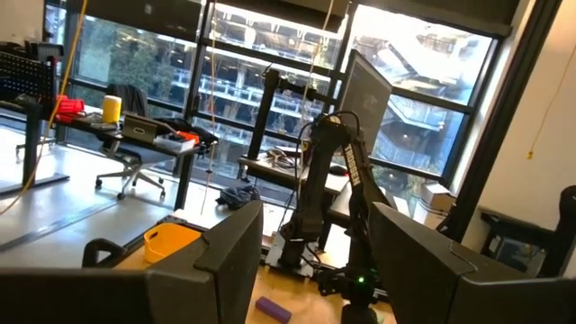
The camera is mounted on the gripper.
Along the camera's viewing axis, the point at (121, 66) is 3531 mm out.
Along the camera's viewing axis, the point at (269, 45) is 3353 mm out.
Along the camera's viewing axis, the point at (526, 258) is 2955 mm out.
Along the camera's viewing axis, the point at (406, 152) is 3437 mm out.
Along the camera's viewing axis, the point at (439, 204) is 3087 mm out.
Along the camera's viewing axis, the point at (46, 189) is 2621 mm out.
